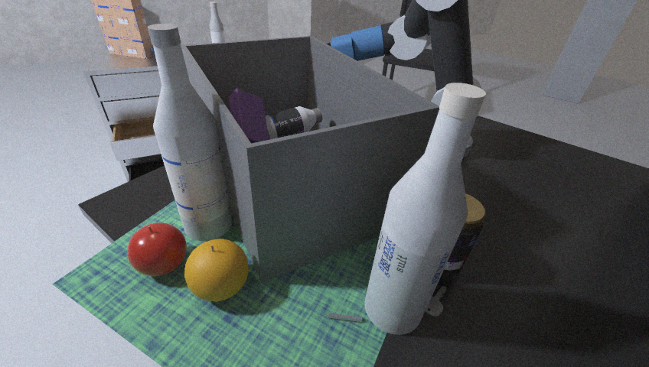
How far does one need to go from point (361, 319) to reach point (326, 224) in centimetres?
13.0

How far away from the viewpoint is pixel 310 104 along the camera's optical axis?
753 millimetres

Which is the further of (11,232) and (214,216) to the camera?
(11,232)

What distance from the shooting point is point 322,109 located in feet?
2.311

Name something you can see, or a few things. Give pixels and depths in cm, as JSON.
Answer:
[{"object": "bottle", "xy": [291, 121], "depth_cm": 61.0}, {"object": "box", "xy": [249, 115], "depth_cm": 55.4}]

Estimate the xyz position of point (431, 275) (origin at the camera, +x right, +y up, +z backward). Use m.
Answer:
(0.110, -0.095, -0.330)

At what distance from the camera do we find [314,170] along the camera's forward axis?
37.6cm

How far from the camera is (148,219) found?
53.4 cm

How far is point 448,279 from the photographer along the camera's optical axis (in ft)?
1.546

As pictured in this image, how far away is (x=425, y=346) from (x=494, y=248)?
0.223 meters

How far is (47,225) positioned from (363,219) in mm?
1589

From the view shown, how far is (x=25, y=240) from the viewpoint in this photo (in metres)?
1.343

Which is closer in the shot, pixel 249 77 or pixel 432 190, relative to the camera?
pixel 432 190

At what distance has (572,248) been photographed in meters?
0.535

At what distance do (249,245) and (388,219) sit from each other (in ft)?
0.732

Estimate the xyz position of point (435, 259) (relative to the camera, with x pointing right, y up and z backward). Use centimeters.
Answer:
(10.8, -7.4, -31.3)

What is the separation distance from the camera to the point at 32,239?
1.349 metres

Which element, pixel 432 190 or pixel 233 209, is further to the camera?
pixel 233 209
